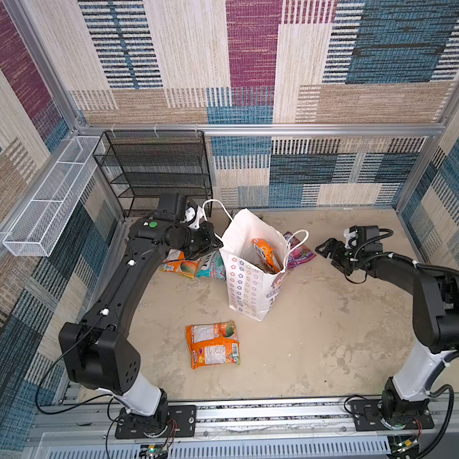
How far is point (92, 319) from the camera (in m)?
0.443
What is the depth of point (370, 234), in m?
0.796
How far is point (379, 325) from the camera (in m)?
0.918
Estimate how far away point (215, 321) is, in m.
0.930
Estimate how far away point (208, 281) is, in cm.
101.5
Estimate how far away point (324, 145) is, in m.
1.064
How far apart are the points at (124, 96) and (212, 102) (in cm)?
26.8
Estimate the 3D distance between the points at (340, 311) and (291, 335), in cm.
18.7
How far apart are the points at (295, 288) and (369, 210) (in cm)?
53.7
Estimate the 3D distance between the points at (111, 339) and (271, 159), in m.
0.864
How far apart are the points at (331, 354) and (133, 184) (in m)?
0.942
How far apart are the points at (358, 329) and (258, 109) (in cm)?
77.4
